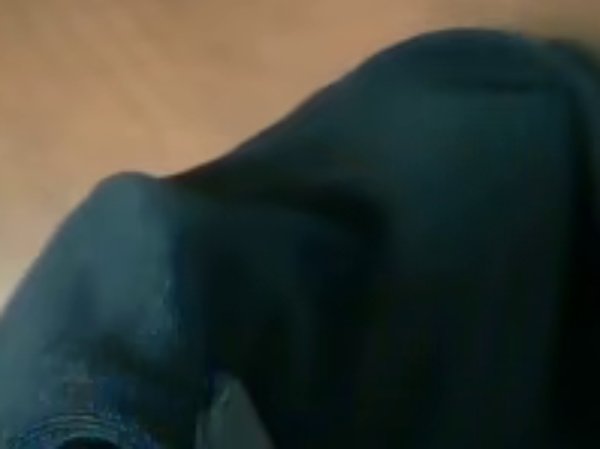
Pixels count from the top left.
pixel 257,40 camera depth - 32.2 centimetres
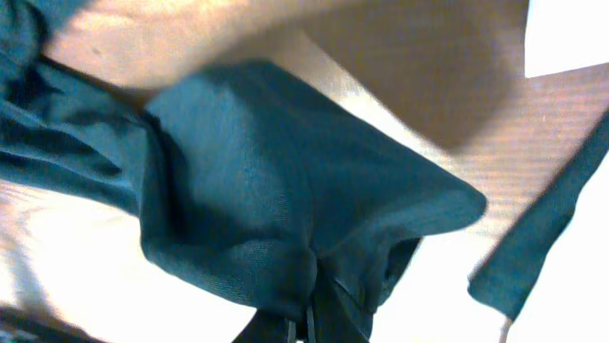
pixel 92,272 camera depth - 38.3 centimetres
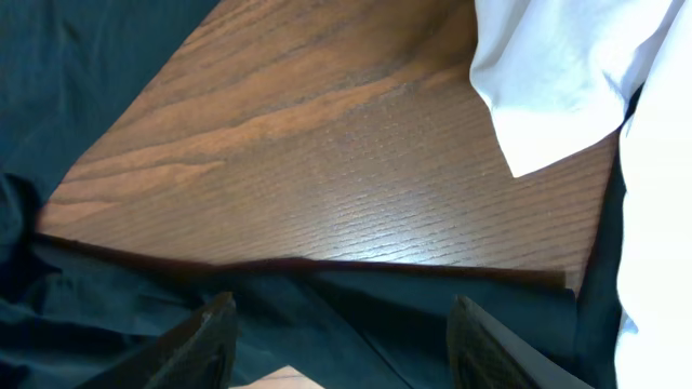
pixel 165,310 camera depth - 25.3 centimetres
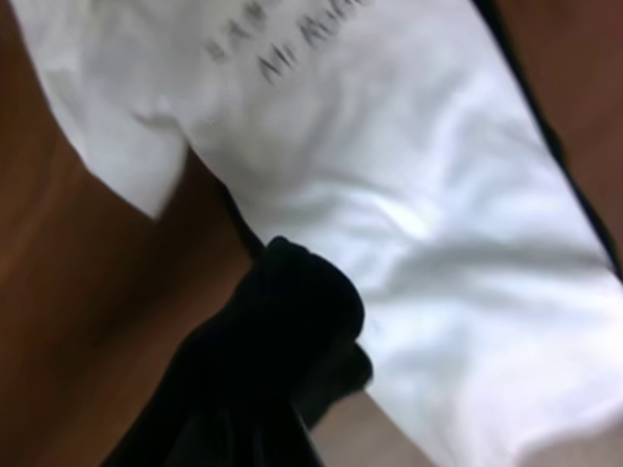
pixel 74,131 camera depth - 31.7 centimetres
